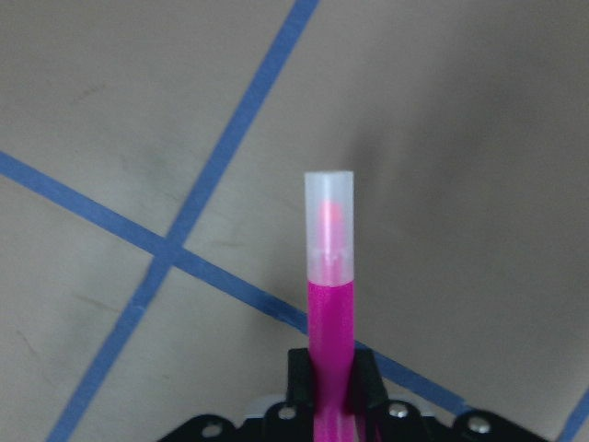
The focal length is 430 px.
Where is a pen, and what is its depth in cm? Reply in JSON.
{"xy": [328, 189], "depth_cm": 14.0}
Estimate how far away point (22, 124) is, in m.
0.204
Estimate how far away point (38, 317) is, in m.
0.215
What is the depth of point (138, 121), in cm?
20.7
